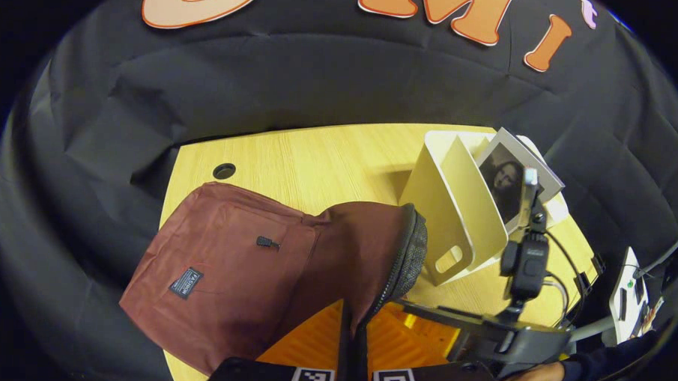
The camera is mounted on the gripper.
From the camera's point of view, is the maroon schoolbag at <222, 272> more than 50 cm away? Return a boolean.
false
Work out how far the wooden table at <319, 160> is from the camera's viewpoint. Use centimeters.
about 58.0 cm
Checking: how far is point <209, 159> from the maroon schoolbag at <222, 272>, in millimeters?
about 363 mm
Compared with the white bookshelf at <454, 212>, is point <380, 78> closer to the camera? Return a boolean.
false
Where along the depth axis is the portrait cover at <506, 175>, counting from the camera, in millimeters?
about 377 mm
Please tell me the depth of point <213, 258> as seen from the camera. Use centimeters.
about 31.2 cm
